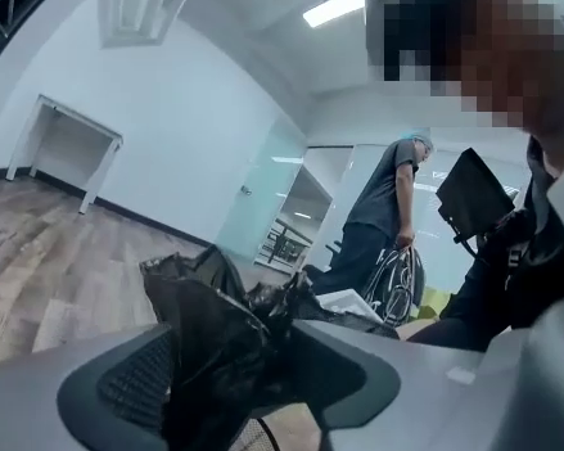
<question>Work out how far the point at 107,84 is from the point at 221,230. In m, please. Roughly is fine. Tell me briefly.</question>
<answer>2.4 meters or so.</answer>
<question>Distance from camera to the point at 221,230: does it exceed 1 meter?</question>
<answer>yes</answer>
<question>camera to the point at 95,213 longer than camera to the point at 183,122?</question>
<answer>no</answer>
<question>Does the camera see the point at 283,240 at a greater distance than the point at 107,84?</question>
<answer>yes</answer>
<question>Distance of the point at 392,118 from the lens in m? Roughly is fine. Tell me briefly.</question>
<answer>2.6 meters, roughly.</answer>
<question>From this vantage point, how far off is the point at 328,106 in m? Roughly is fine. Tell me briefly.</question>
<answer>About 3.4 meters.</answer>
